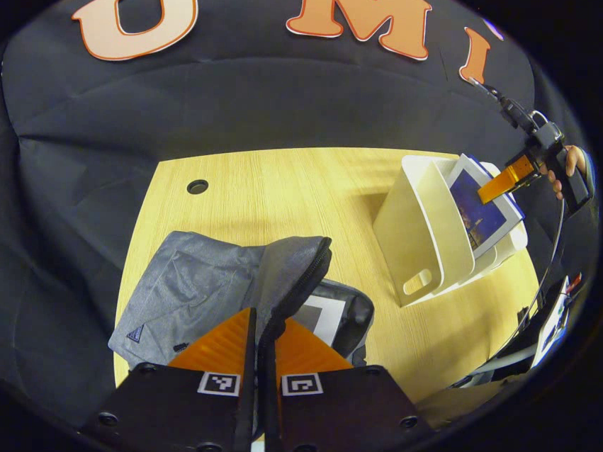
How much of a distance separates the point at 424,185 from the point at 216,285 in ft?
1.485

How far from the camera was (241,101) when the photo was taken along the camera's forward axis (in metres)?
0.461

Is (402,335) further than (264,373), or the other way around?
(402,335)

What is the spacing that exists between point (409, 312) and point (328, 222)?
0.954ft

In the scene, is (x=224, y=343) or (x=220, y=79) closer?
(x=224, y=343)

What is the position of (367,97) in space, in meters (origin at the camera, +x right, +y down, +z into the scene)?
(0.200, -0.391, 0.512)

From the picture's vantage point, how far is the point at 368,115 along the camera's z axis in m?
0.576

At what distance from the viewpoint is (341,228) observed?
1.670 ft

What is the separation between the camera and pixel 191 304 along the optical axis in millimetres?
316

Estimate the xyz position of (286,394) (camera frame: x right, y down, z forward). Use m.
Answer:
(-0.001, 0.065, 0.058)

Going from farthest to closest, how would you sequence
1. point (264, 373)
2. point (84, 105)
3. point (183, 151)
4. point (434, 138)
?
point (434, 138)
point (183, 151)
point (84, 105)
point (264, 373)

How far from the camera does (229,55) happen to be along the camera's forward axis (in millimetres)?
331

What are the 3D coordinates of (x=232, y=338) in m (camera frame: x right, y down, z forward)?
(-0.033, 0.066, 0.099)

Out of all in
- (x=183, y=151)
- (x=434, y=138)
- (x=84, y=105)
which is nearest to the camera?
(x=84, y=105)

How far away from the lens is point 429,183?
0.396 metres

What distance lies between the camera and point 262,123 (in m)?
0.543

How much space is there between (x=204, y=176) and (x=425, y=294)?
60.8 cm

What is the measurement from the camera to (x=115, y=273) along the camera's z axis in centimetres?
65.6

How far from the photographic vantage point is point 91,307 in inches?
20.41

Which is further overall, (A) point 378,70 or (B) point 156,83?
(A) point 378,70

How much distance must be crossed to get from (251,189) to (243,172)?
0.262 feet

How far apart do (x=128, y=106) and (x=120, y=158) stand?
0.215 meters

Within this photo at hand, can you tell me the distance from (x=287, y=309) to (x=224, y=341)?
4.0cm
